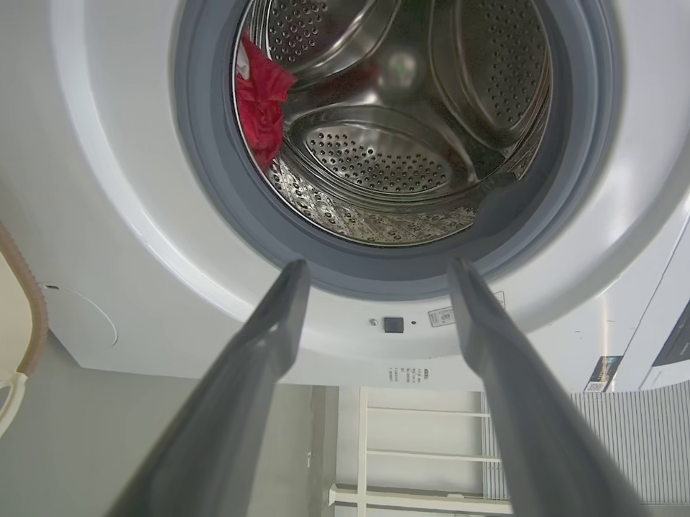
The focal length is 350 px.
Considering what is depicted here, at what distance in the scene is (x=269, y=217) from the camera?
0.380 meters

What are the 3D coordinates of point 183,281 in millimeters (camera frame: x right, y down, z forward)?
(-168, 23, 389)

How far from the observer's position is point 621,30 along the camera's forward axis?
0.209 metres

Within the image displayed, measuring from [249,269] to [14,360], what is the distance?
0.227 metres

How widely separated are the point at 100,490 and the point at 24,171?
527mm

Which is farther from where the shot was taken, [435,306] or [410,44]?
[410,44]

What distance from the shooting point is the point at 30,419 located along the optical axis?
502 mm

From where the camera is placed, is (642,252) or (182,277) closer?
(642,252)

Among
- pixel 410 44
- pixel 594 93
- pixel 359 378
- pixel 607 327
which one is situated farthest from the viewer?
pixel 410 44

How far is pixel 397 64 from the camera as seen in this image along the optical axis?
0.601 meters

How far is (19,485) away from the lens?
481mm

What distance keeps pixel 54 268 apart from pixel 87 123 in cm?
19.4

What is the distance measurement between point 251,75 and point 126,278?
0.267 metres

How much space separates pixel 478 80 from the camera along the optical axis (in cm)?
57.2

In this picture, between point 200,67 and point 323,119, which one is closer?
point 200,67

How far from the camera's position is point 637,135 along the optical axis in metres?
0.241

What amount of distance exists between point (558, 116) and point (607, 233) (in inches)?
4.61

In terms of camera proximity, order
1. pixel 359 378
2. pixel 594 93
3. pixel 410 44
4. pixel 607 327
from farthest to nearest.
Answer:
pixel 410 44
pixel 359 378
pixel 607 327
pixel 594 93

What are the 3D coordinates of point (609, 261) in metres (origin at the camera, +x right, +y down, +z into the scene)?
(0.242, 0.003, 0.296)

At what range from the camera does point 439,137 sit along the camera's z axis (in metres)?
0.666

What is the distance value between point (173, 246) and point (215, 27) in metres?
0.215

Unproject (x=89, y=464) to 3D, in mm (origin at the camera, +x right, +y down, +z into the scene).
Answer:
(-398, 323, 584)

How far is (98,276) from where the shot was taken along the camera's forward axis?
1.350ft
